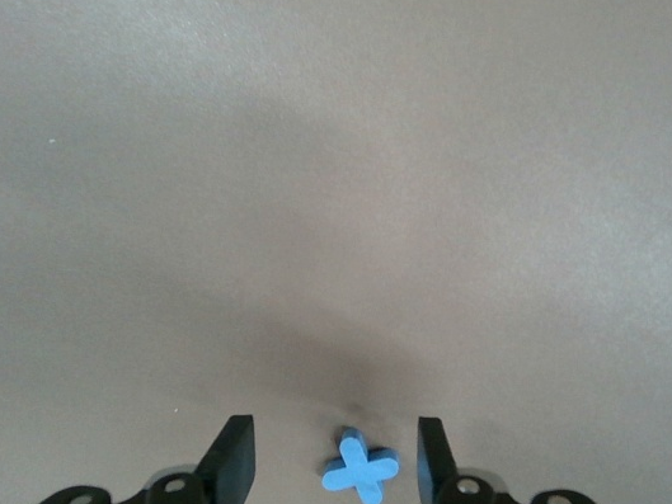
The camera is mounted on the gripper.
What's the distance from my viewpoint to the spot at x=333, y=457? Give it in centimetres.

18.6 centimetres.

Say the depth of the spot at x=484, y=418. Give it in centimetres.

17.6 centimetres.

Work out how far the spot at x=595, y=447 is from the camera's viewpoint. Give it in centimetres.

17.2 centimetres.

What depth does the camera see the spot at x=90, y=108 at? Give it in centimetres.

18.3 centimetres.

